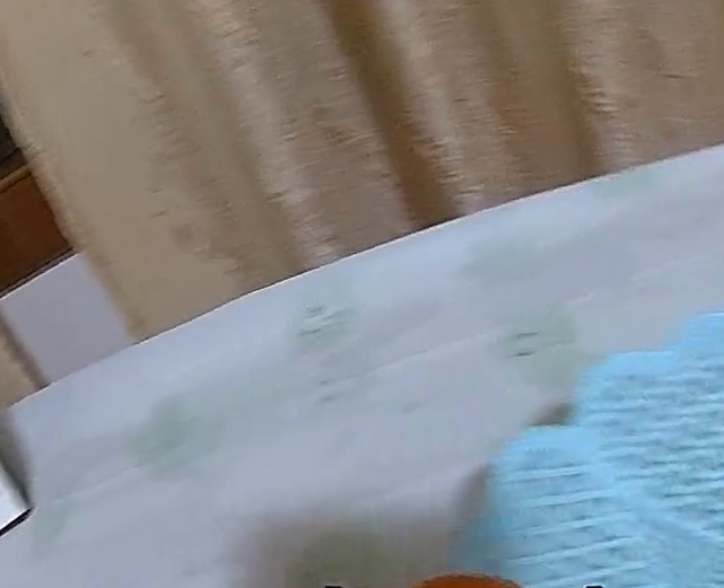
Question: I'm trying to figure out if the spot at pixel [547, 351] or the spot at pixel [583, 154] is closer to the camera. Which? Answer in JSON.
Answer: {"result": "spot at pixel [547, 351]"}

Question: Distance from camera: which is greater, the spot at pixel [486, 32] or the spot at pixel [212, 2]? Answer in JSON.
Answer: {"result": "spot at pixel [486, 32]"}

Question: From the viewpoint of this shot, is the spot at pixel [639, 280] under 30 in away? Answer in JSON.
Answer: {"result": true}

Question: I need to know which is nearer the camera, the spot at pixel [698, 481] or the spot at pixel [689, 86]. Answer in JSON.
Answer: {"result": "spot at pixel [698, 481]"}

